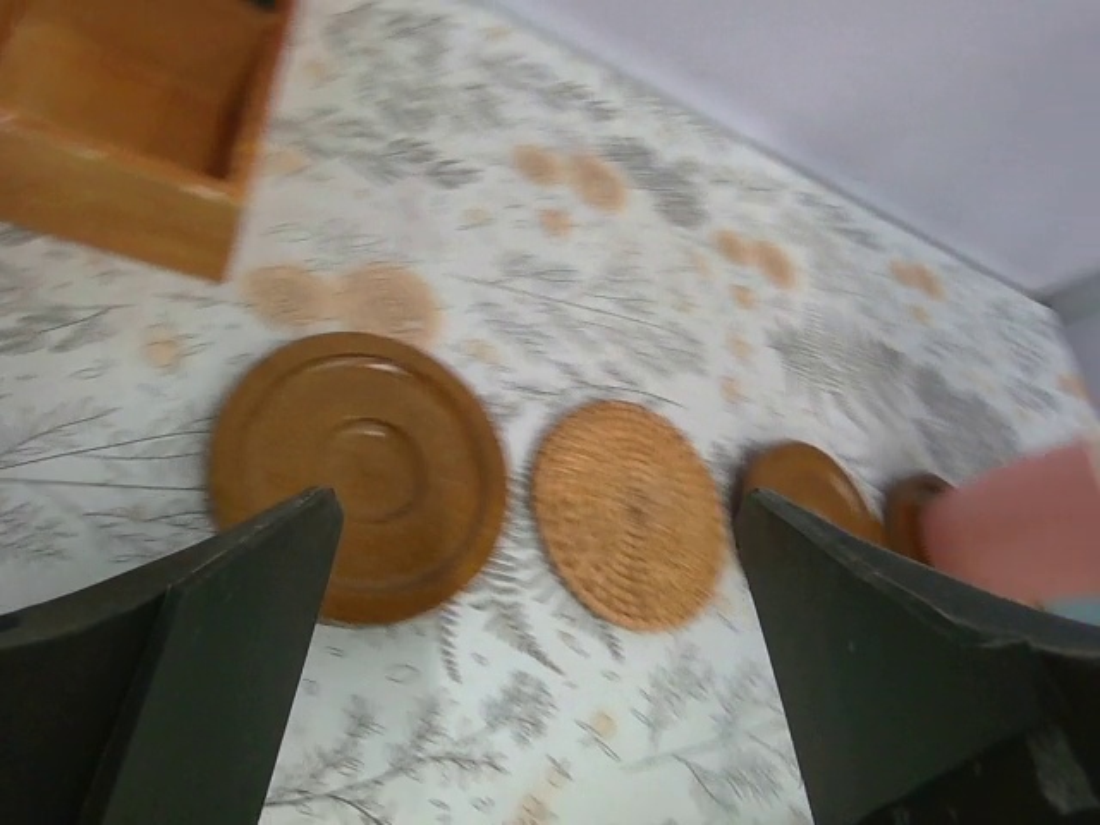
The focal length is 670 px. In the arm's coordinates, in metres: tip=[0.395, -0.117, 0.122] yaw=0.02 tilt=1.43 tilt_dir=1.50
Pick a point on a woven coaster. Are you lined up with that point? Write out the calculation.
Woven coaster: pixel (628, 511)
Where the gripper would land if lowered vertically: (388, 605)
Gap right in the picture: about 0.103 m
Gap up in the picture: about 0.056 m
Picture right, in the arm's axes = (cos(yaw), sin(yaw)) = (cos(0.02), sin(0.02)) = (1.000, 0.020)
Picture up, in the arm's axes = (-sin(yaw), cos(yaw)) = (-0.020, 1.000)
Move = gap right * picture right + gap up * picture up = 0.103 * (1.000, 0.020) + 0.056 * (-0.020, 1.000) = (0.102, 0.058) m
New position = tip + move = (0.395, -0.117) + (0.102, 0.058) = (0.497, -0.059) m
Length of the move = sqrt(0.102^2 + 0.058^2) = 0.117 m
Lined up (within 0.02 m)? 0.117 >= 0.02, so no
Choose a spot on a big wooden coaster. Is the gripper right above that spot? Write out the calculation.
Big wooden coaster: pixel (356, 413)
Where the gripper would land if lowered vertically: (388, 605)
Gap right in the picture: about -0.022 m
Gap up in the picture: about 0.066 m
Picture right, in the arm's axes = (cos(yaw), sin(yaw)) = (cos(0.02), sin(0.02)) = (1.000, 0.020)
Picture up, in the arm's axes = (-sin(yaw), cos(yaw)) = (-0.020, 1.000)
Move = gap right * picture right + gap up * picture up = -0.022 * (1.000, 0.020) + 0.066 * (-0.020, 1.000) = (-0.023, 0.066) m
New position = tip + move = (0.395, -0.117) + (-0.023, 0.066) = (0.372, -0.051) m
Length of the move = sqrt((-0.023)^2 + 0.066^2) = 0.070 m
Lined up (within 0.02 m)? 0.070 >= 0.02, so no
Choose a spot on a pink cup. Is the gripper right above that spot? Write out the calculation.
Pink cup: pixel (1014, 531)
Where the gripper would land if lowered vertically: (388, 605)
Gap right in the picture: about 0.314 m
Gap up in the picture: about 0.067 m
Picture right, in the arm's axes = (cos(yaw), sin(yaw)) = (cos(0.02), sin(0.02)) = (1.000, 0.020)
Picture up, in the arm's axes = (-sin(yaw), cos(yaw)) = (-0.020, 1.000)
Move = gap right * picture right + gap up * picture up = 0.314 * (1.000, 0.020) + 0.067 * (-0.020, 1.000) = (0.313, 0.073) m
New position = tip + move = (0.395, -0.117) + (0.313, 0.073) = (0.708, -0.044) m
Length of the move = sqrt(0.313^2 + 0.073^2) = 0.321 m
Lined up (within 0.02 m)? 0.321 >= 0.02, so no
